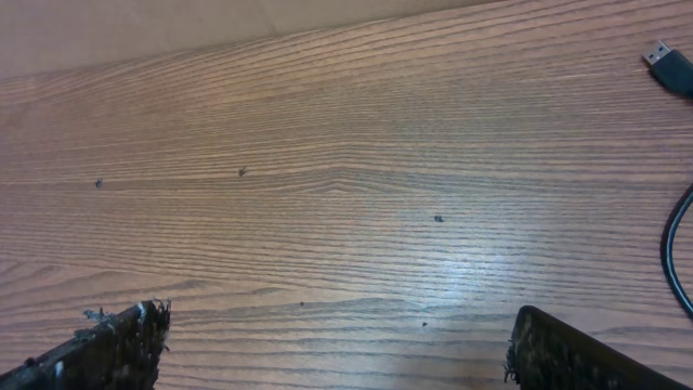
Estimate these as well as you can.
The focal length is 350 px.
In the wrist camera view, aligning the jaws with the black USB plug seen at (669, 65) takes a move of 22.3 cm to the right and 5.2 cm up.
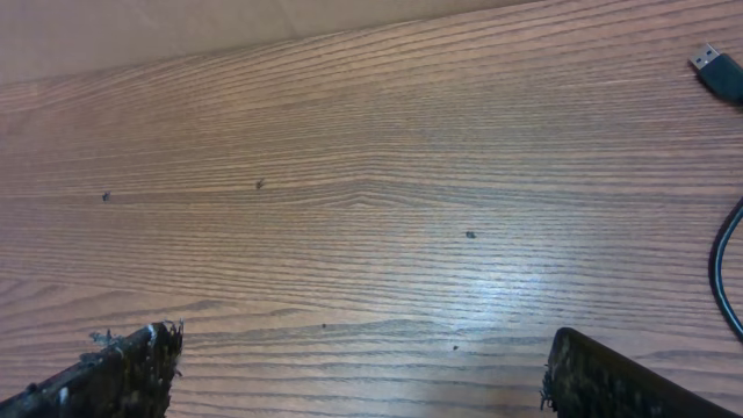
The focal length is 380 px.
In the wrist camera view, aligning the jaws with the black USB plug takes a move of 22.3 cm to the right and 5.2 cm up.
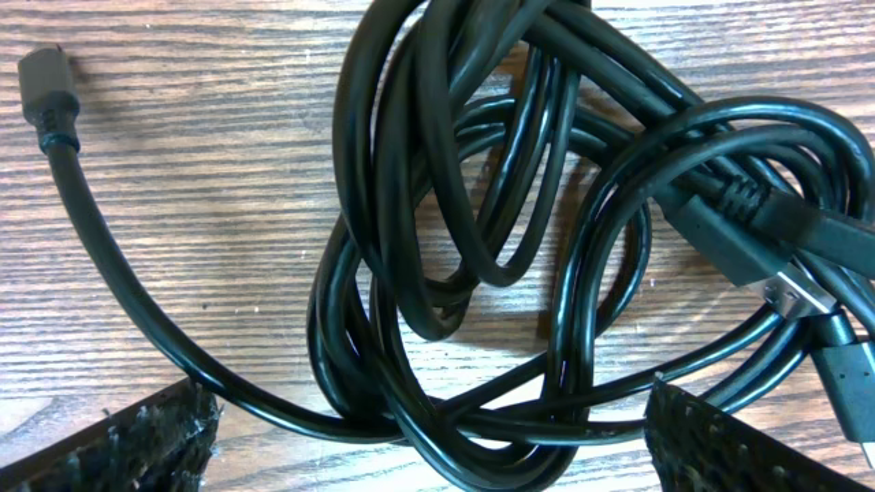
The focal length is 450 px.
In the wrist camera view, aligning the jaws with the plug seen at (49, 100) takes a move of 9.0 cm to the left and 5.8 cm up.
